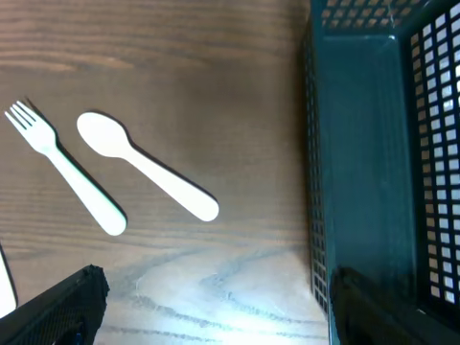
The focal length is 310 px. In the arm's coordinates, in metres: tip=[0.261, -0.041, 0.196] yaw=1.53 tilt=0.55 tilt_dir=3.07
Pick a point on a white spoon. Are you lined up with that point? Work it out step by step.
White spoon: at (101, 129)
Where the gripper would land: (210, 229)
Gap right in the picture ≈ -0.108 m
Gap up in the picture ≈ 0.097 m
Picture right, in the arm's axes = (cos(yaw), sin(yaw)) = (cos(1.53), sin(1.53)) = (0.041, 0.999)
Picture up, in the arm's axes = (-sin(yaw), cos(yaw)) = (-0.999, 0.041)
Move = gap right * picture right + gap up * picture up = -0.108 * (0.041, 0.999) + 0.097 * (-0.999, 0.041) = (-0.101, -0.104) m
Target = tip + move = (0.261, -0.041) + (-0.101, -0.104) = (0.160, -0.145) m
Length of the move = sqrt((-0.101)^2 + (-0.104)^2) = 0.145 m
Lined up (within 0.02 m)? 0.145 >= 0.02, so no
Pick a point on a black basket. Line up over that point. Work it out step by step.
Black basket: at (414, 221)
Where the gripper would land: (210, 229)
Gap right in the picture ≈ 0.196 m
Gap up in the picture ≈ 0.008 m
Picture right, in the arm's axes = (cos(yaw), sin(yaw)) = (cos(1.53), sin(1.53)) = (0.041, 0.999)
Picture up, in the arm's axes = (-sin(yaw), cos(yaw)) = (-0.999, 0.041)
Move = gap right * picture right + gap up * picture up = 0.196 * (0.041, 0.999) + 0.008 * (-0.999, 0.041) = (0.000, 0.196) m
Target = tip + move = (0.261, -0.041) + (0.000, 0.196) = (0.261, 0.155) m
Length of the move = sqrt(0.000^2 + 0.196^2) = 0.196 m
Lined up to begin with (within 0.02 m)? 0.196 >= 0.02, so no
